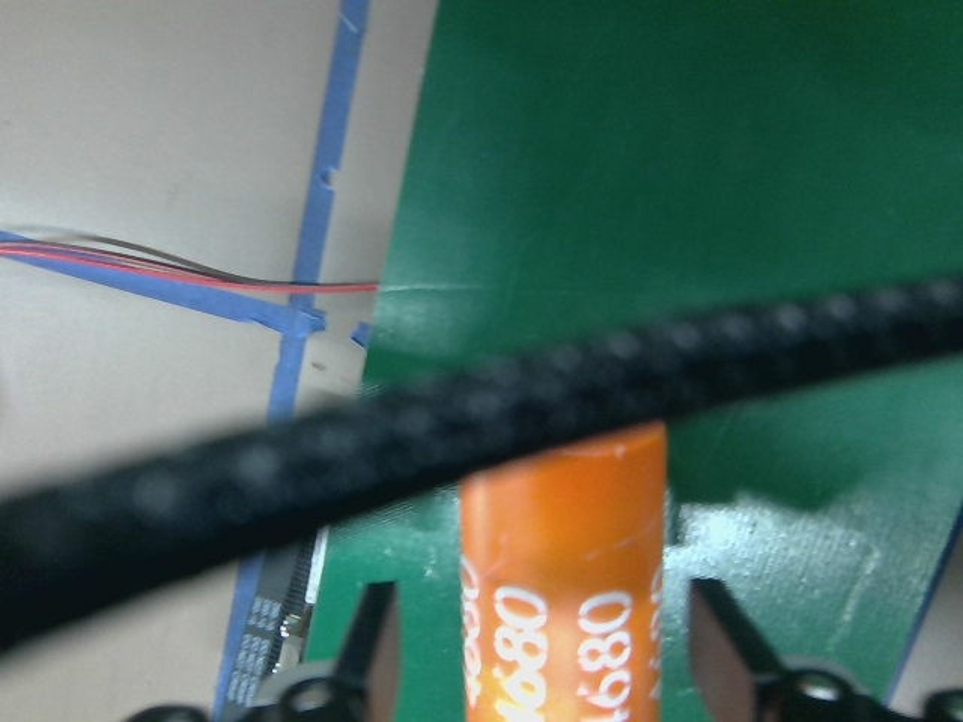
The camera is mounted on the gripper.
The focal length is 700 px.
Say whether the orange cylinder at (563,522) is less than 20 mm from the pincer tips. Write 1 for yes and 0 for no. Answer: 0
